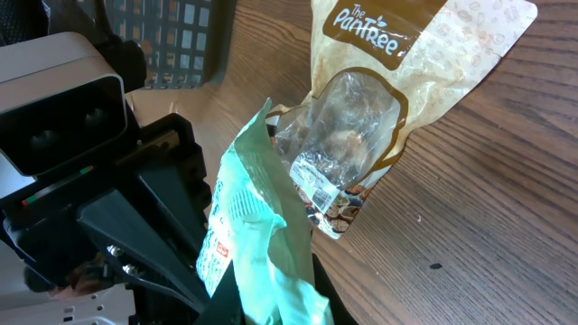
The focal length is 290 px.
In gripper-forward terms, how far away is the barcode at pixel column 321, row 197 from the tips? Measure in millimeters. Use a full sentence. For the fingertips to be even with the barcode at pixel column 321, row 197, the arm must advance 154 mm.
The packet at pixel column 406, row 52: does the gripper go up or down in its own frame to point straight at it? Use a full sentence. To aim directly at the packet at pixel column 406, row 52, the end effector must shift, in its own frame, up.
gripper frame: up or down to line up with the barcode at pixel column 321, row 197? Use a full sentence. To aim directly at the barcode at pixel column 321, row 197, the end effector must shift, in its own frame, down.
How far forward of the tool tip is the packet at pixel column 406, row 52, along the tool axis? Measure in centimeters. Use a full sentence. The packet at pixel column 406, row 52 lies ahead of the gripper tips, along the gripper axis, by 12.9 cm.
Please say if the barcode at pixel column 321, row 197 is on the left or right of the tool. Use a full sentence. For alignment with the barcode at pixel column 321, row 197, the direction of travel is right.
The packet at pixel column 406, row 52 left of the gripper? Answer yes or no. no
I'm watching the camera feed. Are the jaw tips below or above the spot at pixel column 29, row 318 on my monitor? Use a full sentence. In the picture, the jaw tips are above the spot at pixel column 29, row 318.
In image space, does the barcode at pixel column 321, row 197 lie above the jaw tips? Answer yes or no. Yes.
